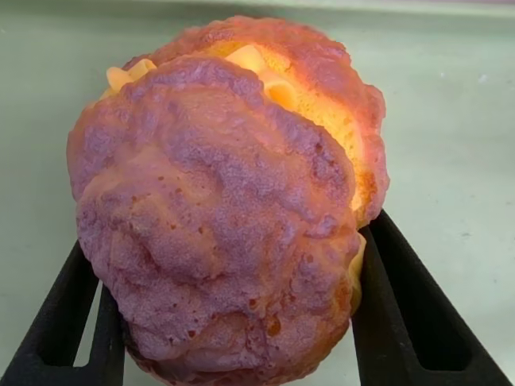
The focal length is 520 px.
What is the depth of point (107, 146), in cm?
10.6
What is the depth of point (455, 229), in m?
0.145
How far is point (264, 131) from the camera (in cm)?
9.7
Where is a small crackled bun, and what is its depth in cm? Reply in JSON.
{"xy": [224, 210], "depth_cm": 9.5}
